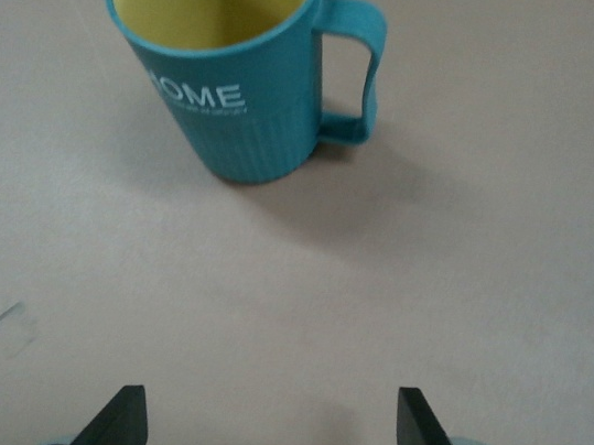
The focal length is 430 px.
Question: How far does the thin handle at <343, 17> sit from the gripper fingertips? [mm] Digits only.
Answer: 153

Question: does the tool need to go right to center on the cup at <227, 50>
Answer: no

